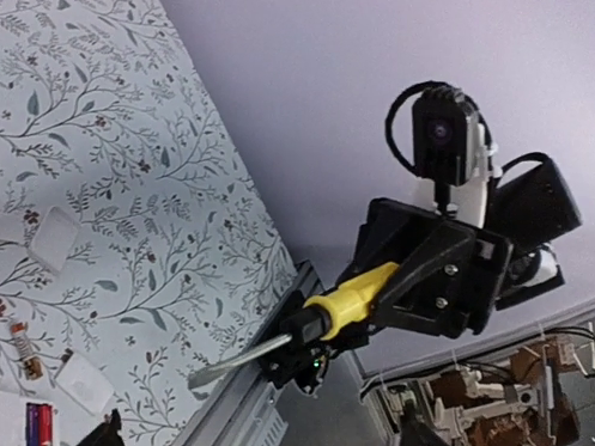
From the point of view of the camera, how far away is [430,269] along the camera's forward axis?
20.8 centimetres

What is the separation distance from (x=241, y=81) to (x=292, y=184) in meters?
0.214

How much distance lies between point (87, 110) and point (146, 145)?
3.64 inches

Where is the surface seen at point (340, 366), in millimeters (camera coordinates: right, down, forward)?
(85, 271, 740)

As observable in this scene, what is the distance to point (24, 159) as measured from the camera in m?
0.302

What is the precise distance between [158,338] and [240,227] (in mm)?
262

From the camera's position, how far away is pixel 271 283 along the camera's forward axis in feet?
2.049

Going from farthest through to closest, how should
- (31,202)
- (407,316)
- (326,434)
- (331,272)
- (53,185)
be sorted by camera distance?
(331,272)
(326,434)
(53,185)
(31,202)
(407,316)

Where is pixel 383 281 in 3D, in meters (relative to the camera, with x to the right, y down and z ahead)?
(0.042, 0.028, 0.196)

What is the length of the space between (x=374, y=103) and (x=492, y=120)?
0.675ft

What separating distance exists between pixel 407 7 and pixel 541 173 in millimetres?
476

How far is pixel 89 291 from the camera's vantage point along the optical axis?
319 mm

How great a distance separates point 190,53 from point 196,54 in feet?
0.042

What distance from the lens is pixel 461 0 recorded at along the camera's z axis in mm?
586

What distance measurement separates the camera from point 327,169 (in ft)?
2.373

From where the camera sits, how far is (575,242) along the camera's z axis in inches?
24.52

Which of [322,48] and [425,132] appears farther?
[322,48]

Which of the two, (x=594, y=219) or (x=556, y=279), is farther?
(x=594, y=219)

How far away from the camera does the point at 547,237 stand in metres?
0.280

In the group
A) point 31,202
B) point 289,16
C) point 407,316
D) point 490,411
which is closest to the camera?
point 407,316

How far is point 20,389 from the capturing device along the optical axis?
0.738 ft

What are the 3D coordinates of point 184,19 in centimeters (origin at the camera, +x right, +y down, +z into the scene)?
(-21.4, -40.5, 71.8)
